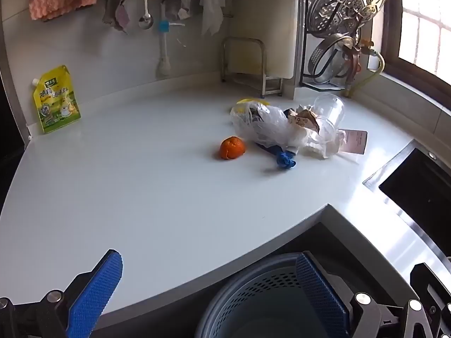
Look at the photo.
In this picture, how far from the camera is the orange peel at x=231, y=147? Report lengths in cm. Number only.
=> 32.2
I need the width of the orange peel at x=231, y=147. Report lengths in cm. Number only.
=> 4.5
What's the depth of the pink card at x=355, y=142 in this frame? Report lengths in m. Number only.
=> 0.325
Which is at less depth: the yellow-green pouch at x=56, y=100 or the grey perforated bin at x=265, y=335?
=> grey perforated bin
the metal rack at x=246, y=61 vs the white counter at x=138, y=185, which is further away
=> metal rack
